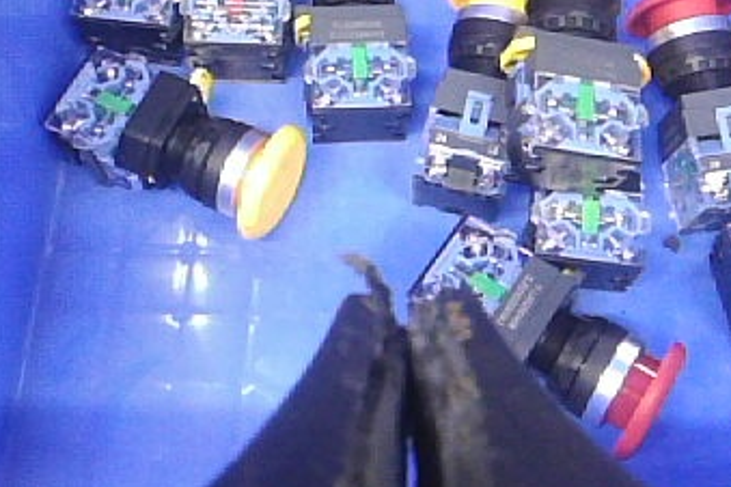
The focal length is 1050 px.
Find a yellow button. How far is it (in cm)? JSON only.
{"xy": [274, 171], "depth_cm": 32.9}
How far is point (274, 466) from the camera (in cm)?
7.8
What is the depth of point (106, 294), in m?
0.342
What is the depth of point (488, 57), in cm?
34.2
